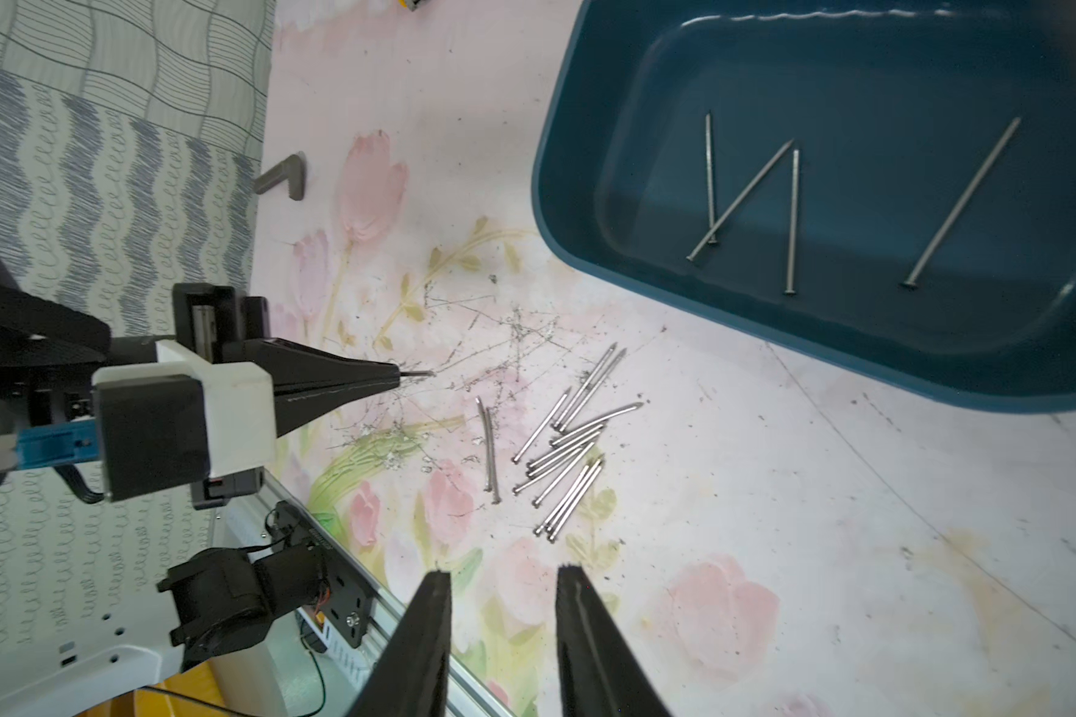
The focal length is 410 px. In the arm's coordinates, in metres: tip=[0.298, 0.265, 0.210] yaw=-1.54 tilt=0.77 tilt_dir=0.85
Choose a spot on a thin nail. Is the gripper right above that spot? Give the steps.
Thin nail: pixel (957, 209)
Spot straight below the gripper: (683, 454)
Offset right in the image ≈ 0.117 m
Offset up in the image ≈ 0.115 m
Image right, in the arm's axes = (cos(yaw), sin(yaw)) = (cos(-1.54), sin(-1.54)) = (0.031, -1.000)
Image up, in the arm's axes = (-sin(yaw), cos(yaw)) = (1.000, 0.031)
Move = offset right × image right + offset up × image up = 0.117 × (0.031, -1.000) + 0.115 × (1.000, 0.031) = (0.119, -0.113) m
Goal = tip + move = (0.298, 0.265) + (0.119, -0.113) = (0.417, 0.152) m
Length of the move = √(0.119² + (-0.113)²) = 0.164 m
Lined up (within 0.02 m)? 0.164 ≥ 0.02, so no
